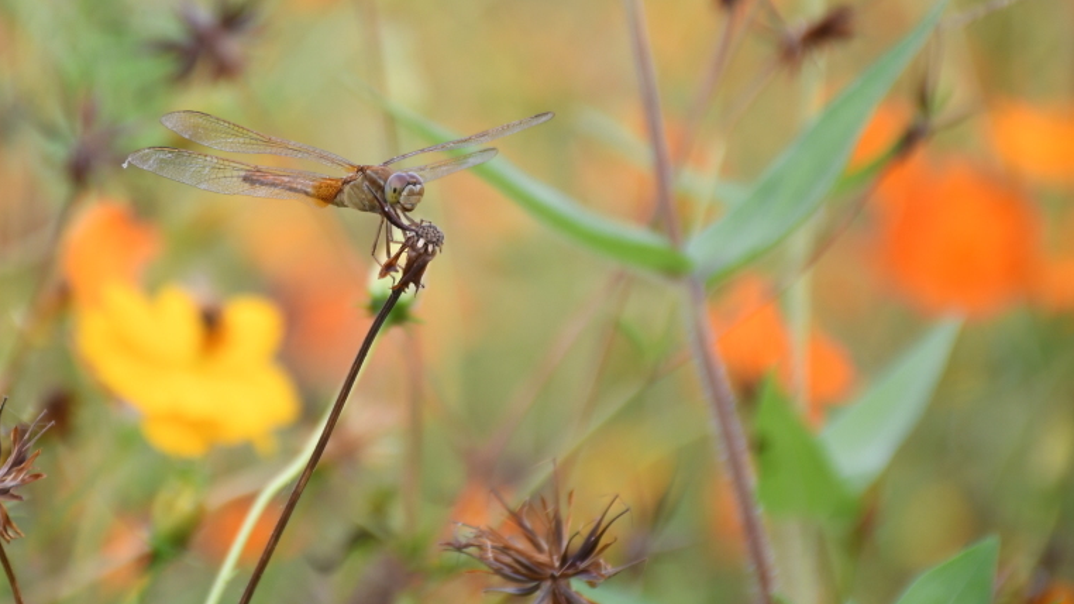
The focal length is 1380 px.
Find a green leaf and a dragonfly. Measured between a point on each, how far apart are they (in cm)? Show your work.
Green leaf: at (564, 209), depth ≈ 23.0 cm
Dragonfly: at (310, 185), depth ≈ 21.4 cm
Difference across the image ≈ 4.2 cm
Depth difference = 23.0 - 21.4 = 1.6 cm
Distance = √(difference across the image² + depth difference²) = √(4.2² + 1.6²) = 4.5 cm
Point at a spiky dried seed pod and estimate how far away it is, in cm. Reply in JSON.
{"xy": [547, 566], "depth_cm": 18.3}
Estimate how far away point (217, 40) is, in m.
0.269
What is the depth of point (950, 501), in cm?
38.7
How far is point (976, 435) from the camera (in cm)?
41.2
